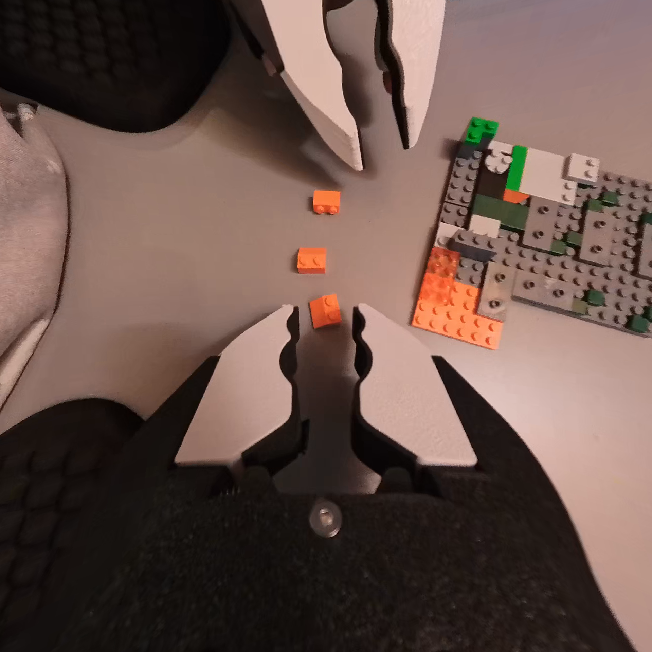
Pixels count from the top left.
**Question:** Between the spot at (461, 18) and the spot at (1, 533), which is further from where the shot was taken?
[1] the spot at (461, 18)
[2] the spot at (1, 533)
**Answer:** [1] the spot at (461, 18)

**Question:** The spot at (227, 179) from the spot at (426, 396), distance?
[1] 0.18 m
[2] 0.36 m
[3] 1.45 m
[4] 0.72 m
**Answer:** [1] 0.18 m

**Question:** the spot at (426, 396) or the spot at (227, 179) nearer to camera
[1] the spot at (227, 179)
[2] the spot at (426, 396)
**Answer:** [2] the spot at (426, 396)

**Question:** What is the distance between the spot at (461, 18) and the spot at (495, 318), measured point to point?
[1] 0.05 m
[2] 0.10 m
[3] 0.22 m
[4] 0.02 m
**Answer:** [3] 0.22 m

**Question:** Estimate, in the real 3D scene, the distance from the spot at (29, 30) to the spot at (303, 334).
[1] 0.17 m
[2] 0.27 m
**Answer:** [2] 0.27 m

